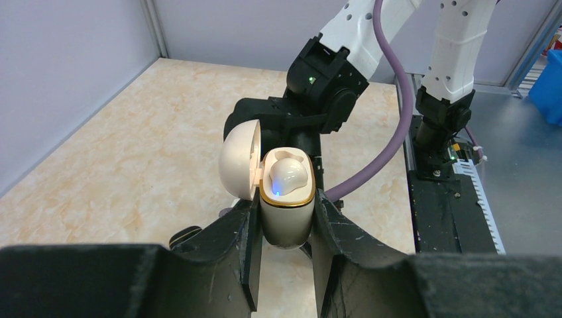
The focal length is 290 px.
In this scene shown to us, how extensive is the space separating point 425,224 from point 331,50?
0.332 metres

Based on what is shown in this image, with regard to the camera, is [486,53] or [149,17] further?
[149,17]

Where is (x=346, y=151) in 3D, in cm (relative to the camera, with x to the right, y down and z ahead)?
(12.5, -1.6, 59.3)

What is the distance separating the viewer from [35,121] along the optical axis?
1.858ft

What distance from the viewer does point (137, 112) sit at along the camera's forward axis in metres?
0.678

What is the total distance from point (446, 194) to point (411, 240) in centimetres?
12.6

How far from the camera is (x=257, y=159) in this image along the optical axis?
0.119 m

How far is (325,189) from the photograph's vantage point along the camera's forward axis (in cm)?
52.0

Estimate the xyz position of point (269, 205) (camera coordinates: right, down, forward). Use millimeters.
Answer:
(-6, 17, 106)

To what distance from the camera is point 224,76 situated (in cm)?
80.3

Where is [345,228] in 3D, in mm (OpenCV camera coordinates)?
(19, 22, 92)

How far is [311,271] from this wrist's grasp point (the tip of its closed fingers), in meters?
0.303

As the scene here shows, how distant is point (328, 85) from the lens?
299 mm

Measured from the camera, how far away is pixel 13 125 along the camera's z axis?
530 mm

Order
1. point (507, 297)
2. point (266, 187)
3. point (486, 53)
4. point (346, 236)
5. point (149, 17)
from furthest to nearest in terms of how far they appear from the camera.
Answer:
point (149, 17)
point (486, 53)
point (266, 187)
point (346, 236)
point (507, 297)

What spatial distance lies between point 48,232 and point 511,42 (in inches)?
41.95

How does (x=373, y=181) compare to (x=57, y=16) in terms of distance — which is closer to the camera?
(x=373, y=181)

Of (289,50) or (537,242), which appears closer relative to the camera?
(537,242)

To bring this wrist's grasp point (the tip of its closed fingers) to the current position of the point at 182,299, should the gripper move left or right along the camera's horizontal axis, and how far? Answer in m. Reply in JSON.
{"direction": "left", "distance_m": 0.017}

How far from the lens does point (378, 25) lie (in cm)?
28.5

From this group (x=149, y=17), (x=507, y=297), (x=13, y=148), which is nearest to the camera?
(x=507, y=297)

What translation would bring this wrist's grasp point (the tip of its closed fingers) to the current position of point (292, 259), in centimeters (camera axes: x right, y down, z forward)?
(1.0, 13.0, 27.6)

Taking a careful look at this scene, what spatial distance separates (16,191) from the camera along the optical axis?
1.665 ft

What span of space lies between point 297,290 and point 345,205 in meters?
0.168

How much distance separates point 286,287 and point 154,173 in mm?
329

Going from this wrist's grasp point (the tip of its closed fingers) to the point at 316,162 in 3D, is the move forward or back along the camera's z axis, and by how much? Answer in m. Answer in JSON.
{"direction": "forward", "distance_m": 0.203}

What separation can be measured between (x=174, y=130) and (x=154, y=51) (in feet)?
1.350
